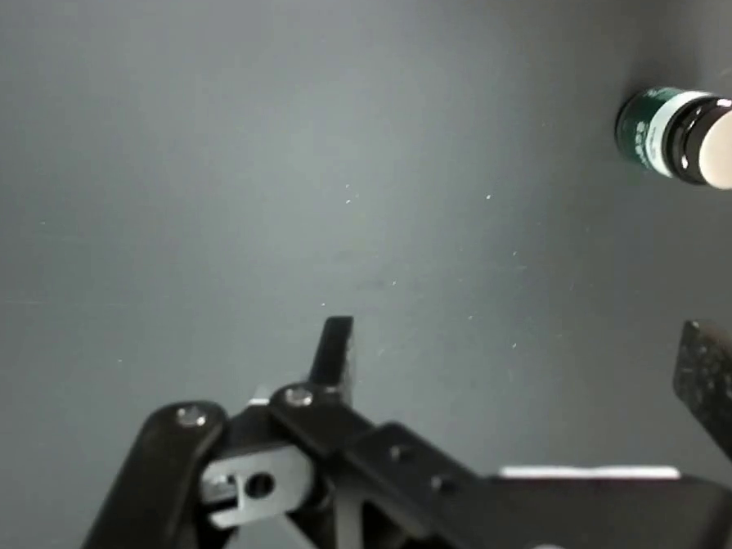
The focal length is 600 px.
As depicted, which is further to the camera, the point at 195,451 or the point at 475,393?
the point at 475,393

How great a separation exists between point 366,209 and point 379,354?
14.2 cm

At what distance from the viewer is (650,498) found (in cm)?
8.9

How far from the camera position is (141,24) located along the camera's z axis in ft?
1.461

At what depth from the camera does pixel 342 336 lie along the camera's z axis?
145mm

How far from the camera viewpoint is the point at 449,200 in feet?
1.689

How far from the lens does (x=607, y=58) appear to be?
0.482 m

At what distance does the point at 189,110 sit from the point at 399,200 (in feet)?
0.589

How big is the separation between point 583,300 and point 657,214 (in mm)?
104

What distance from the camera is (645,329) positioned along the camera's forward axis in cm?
58.6

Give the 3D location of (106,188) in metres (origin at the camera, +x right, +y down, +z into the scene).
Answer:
(-0.202, -0.067, 0.485)

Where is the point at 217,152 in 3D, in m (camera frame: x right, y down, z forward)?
(-0.116, -0.096, 0.483)

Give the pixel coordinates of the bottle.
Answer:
(659, 132)

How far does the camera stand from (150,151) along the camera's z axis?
478mm

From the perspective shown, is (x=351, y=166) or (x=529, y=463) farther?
(x=529, y=463)

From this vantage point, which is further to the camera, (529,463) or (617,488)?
(529,463)

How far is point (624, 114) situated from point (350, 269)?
10.54 inches

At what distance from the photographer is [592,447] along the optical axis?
636mm
